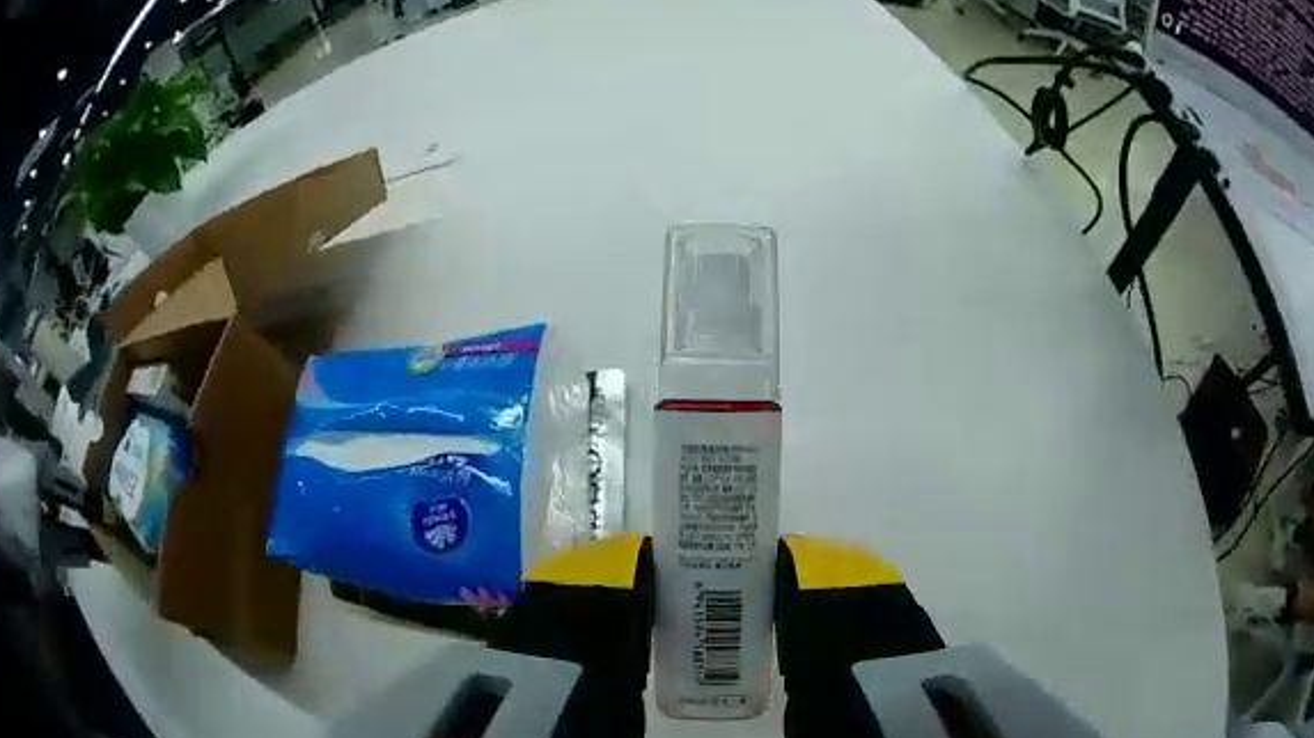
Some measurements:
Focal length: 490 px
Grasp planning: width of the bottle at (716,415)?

26 millimeters

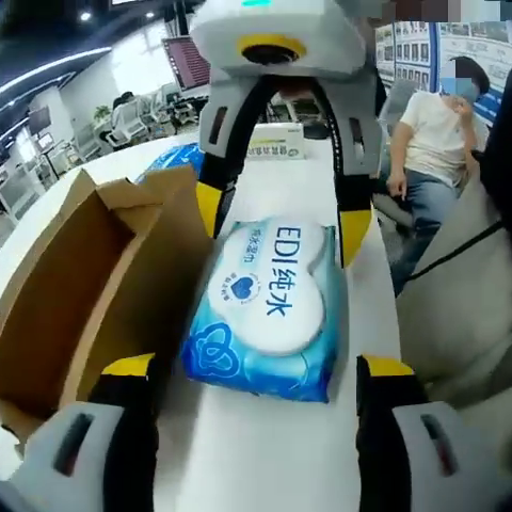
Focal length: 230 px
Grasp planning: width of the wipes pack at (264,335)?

88 millimeters

